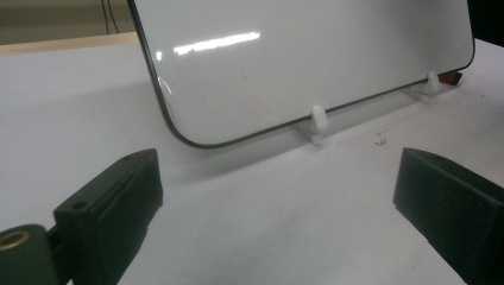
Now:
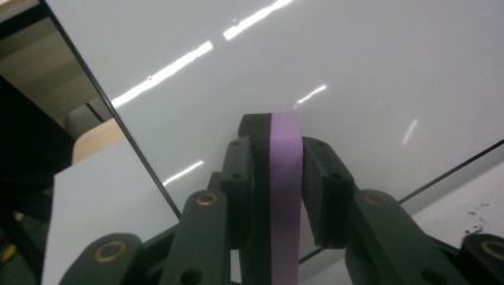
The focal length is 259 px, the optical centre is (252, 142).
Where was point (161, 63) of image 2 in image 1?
out of view
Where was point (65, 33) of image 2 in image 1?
out of view
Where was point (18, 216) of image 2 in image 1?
out of view
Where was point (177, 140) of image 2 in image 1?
out of view
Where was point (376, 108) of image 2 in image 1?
[326, 26]
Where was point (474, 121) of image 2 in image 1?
[384, 65]
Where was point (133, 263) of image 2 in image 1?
on the gripper
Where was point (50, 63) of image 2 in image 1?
out of view
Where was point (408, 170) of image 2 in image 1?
[342, 83]
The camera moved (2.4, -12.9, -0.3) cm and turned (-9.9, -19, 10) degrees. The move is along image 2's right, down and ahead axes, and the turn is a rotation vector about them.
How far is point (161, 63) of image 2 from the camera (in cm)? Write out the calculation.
Same point in image 1: out of view, so can't triangulate
Depth ~ 15.9 cm
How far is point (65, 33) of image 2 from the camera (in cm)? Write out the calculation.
Same point in image 1: out of view, so can't triangulate
Depth ~ 15.1 cm
